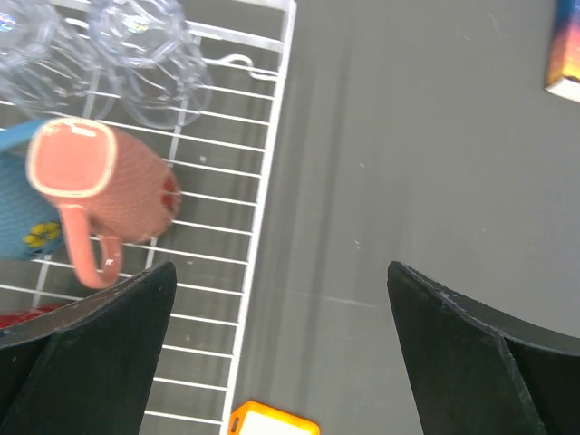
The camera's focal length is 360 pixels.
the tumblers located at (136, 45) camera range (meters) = 0.250
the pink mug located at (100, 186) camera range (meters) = 0.209
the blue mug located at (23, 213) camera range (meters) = 0.242
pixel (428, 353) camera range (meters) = 0.108
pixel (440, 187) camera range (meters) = 0.386
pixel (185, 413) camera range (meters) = 0.325
